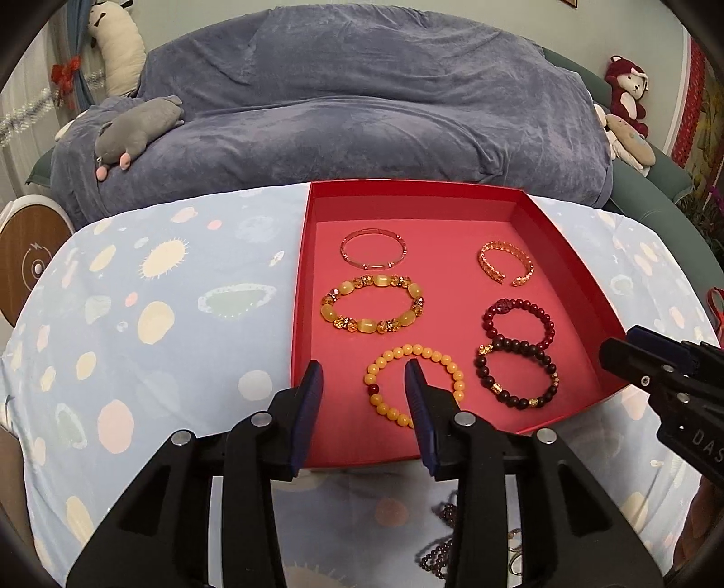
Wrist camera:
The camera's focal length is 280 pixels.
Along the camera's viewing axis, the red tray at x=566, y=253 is 21 centimeters out.
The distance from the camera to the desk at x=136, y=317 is 20 centimeters.
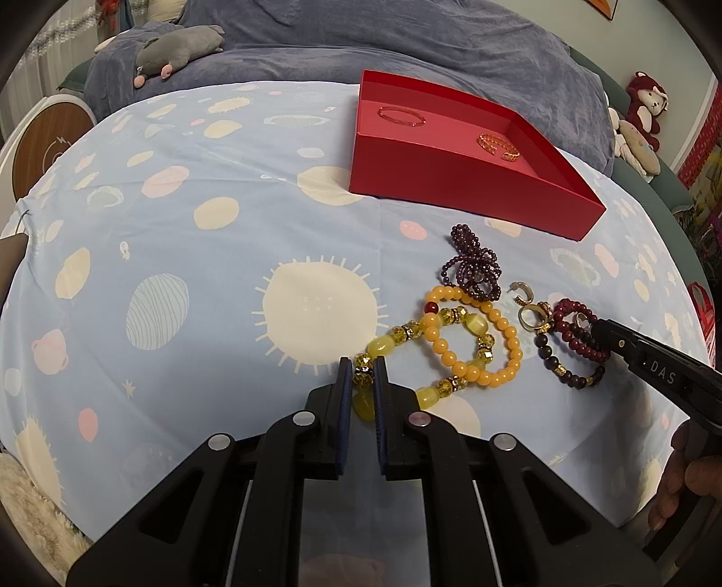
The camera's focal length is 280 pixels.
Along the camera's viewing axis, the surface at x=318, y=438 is 7 centimeters out.
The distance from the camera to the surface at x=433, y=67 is 73 centimeters.
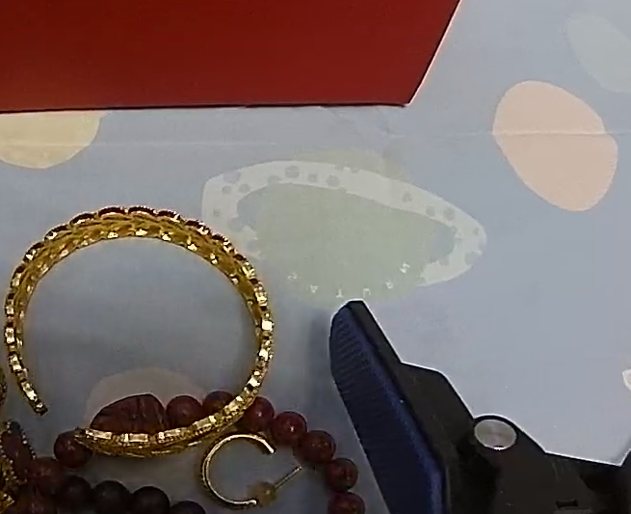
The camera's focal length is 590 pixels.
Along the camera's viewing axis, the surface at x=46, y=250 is 13 centimeters out.
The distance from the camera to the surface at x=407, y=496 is 8 centimeters.
